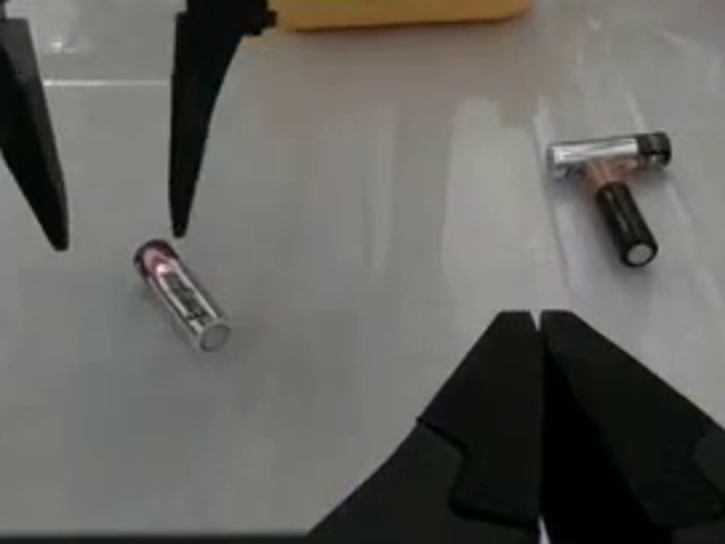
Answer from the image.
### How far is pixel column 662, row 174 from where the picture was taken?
33.7 centimetres

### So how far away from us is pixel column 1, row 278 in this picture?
31.7 centimetres

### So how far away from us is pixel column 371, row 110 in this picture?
38.3 centimetres

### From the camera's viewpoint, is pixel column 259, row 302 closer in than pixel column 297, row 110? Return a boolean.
True

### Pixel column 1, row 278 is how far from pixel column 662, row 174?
25.1 centimetres

